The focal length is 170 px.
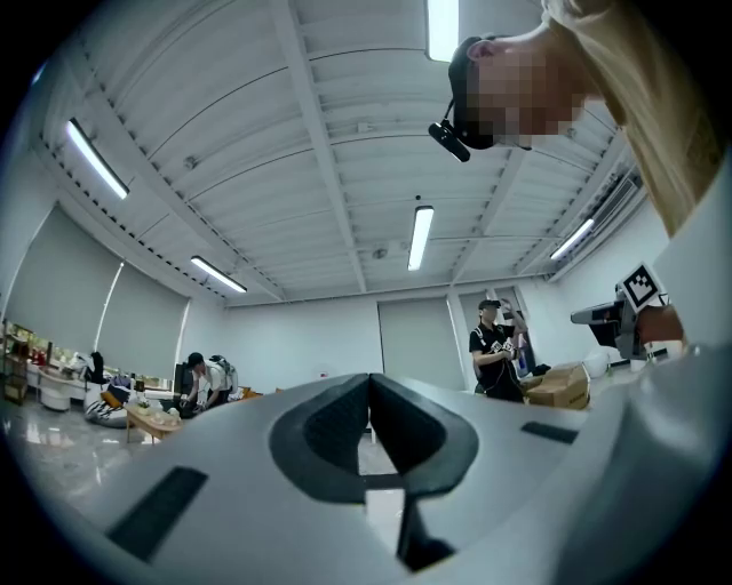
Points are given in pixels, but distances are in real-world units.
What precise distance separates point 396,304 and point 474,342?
82.48 inches

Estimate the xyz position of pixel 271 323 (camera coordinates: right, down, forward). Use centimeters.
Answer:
(-204.8, 73.6, 344.8)

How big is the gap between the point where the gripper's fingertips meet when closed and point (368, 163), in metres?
1.738

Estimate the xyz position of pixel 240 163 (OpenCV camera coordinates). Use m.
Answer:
(-1.140, -1.162, 1.149)

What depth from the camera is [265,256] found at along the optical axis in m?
2.449

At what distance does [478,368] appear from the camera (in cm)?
139.9

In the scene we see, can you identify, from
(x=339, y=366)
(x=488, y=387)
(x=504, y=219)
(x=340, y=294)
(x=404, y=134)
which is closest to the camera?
(x=404, y=134)

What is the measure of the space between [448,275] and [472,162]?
2.337 meters

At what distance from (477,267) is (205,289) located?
6039mm

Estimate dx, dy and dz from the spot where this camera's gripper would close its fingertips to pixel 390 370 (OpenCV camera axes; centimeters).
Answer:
(45.6, 142.9, 285.5)

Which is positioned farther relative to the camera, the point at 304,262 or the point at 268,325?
the point at 268,325

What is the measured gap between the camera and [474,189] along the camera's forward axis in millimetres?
1579

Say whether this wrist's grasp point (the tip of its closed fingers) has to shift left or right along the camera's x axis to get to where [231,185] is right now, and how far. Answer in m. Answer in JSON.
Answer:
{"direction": "left", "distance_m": 1.369}

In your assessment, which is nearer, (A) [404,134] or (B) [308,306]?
(A) [404,134]

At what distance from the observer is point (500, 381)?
3.916 feet

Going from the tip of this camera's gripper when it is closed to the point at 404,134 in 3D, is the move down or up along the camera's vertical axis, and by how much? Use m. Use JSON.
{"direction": "up", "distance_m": 1.347}

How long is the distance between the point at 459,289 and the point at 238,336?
505.9 centimetres

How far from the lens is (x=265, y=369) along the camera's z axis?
304.1 cm

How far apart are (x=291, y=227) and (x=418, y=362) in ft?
9.986

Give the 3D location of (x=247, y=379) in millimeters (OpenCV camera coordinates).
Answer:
(-2482, 1896, 2964)

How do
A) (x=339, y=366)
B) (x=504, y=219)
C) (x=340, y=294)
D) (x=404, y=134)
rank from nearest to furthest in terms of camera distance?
(x=404, y=134) → (x=504, y=219) → (x=339, y=366) → (x=340, y=294)

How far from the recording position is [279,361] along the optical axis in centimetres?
309.7

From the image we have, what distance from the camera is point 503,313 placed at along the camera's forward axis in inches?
123.69

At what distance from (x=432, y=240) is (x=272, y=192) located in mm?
1972

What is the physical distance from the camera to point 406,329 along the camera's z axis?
3.275m

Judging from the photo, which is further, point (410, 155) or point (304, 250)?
point (304, 250)

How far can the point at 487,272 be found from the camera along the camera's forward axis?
10.717 ft
